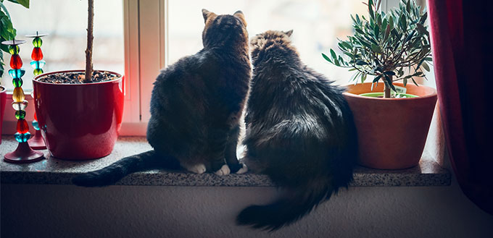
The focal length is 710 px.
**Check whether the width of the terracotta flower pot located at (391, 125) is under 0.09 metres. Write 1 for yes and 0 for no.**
0

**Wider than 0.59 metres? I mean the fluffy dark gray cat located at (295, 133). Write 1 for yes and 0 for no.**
0

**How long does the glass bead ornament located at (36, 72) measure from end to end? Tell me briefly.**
Around 0.29 metres, longest side.

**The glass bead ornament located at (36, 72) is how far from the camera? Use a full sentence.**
The camera is 1.77 metres from the glass bead ornament located at (36, 72).

